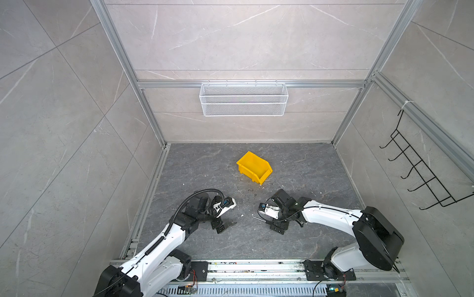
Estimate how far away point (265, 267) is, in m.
0.76
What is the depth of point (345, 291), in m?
0.72
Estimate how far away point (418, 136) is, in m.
0.70
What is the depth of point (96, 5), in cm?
68.7
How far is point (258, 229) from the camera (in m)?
0.86
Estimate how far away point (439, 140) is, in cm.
59.5
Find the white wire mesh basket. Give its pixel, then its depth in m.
(211, 95), 0.942 m
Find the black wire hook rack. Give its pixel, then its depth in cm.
(444, 198), 59.3 cm
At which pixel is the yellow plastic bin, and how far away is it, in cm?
(251, 165), 109.3 cm
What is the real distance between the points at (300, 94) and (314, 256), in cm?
81.4
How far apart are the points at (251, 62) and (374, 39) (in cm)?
55.3
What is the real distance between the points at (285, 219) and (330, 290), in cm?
32.7
